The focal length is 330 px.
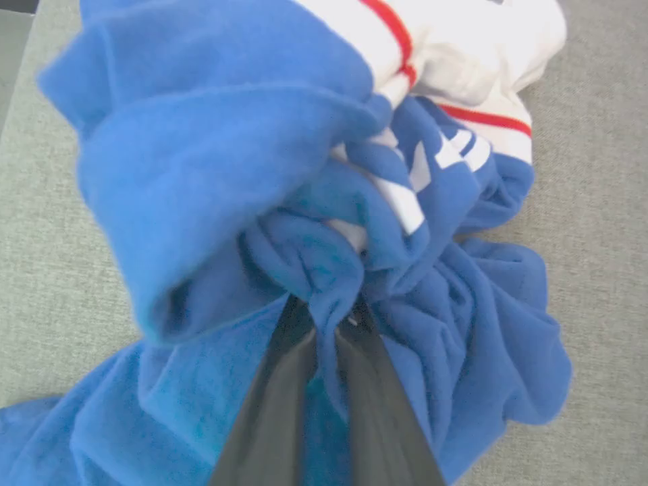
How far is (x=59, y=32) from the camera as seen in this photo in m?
0.160

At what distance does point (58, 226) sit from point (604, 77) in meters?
0.292

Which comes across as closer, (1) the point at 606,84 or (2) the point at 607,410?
(2) the point at 607,410

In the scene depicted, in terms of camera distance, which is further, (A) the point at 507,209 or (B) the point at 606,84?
(B) the point at 606,84

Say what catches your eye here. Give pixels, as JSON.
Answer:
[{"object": "jersey T-shirt", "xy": [211, 168]}]

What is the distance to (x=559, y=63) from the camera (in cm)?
17.3

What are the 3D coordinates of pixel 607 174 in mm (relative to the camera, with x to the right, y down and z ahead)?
(145, -35, 162)

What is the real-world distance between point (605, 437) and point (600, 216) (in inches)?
4.06

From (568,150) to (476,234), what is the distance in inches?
2.77

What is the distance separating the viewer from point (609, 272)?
153mm

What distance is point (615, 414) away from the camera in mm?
145

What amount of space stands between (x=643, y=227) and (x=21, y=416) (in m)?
0.296

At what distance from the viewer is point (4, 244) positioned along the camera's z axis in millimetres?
152

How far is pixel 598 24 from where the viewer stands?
0.184m

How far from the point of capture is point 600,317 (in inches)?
5.90

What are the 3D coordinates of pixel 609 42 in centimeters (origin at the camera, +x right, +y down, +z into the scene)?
(16.9, -11.9, 18.1)

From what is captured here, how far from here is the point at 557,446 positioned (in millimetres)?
142
